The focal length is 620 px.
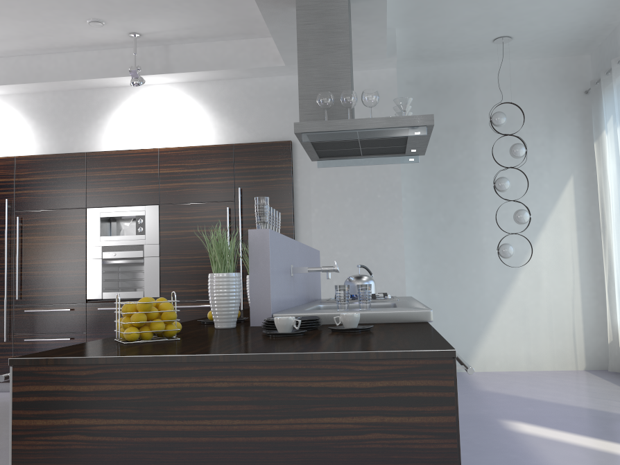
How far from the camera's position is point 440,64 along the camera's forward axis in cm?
705

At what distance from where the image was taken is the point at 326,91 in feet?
14.2

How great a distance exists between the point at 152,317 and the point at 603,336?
587cm

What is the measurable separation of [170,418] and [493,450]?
2.61m

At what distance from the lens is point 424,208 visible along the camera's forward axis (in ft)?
22.9

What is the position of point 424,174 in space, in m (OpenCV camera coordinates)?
(1.31, -0.66, 7.02)

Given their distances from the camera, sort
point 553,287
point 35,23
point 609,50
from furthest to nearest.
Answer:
point 553,287 → point 609,50 → point 35,23

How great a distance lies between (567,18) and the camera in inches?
232

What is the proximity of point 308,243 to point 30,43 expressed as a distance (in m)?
3.41

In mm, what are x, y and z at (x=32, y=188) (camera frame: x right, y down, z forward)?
(-2952, -473, 6592)

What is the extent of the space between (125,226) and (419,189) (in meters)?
3.30

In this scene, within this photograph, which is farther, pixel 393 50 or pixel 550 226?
pixel 550 226

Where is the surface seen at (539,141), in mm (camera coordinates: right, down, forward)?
(2588, -1023, 6889)

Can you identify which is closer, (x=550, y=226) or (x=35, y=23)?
(x=35, y=23)

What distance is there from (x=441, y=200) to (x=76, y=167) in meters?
4.00

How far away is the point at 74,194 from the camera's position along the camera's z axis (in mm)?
6531

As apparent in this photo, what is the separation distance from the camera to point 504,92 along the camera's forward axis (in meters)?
6.98

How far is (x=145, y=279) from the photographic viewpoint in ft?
20.9

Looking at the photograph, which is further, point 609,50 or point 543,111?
point 543,111

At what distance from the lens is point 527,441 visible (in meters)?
3.88

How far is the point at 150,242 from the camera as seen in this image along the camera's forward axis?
6.39 metres

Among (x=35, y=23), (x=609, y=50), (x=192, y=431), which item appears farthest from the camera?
(x=609, y=50)

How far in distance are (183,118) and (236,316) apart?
13.8 feet
